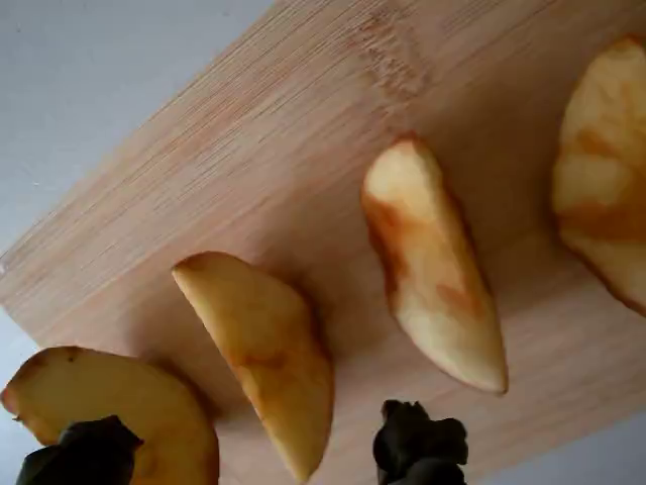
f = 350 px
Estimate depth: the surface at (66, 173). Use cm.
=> Roughly 14.5 centimeters from the viewpoint.
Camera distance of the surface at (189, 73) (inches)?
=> Roughly 5.0 inches.
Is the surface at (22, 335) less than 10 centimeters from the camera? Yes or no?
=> no
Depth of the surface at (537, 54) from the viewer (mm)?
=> 111 millimeters.
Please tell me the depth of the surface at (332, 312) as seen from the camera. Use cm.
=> The surface at (332, 312) sits about 14.8 centimeters away.
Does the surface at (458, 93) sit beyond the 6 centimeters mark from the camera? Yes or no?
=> yes
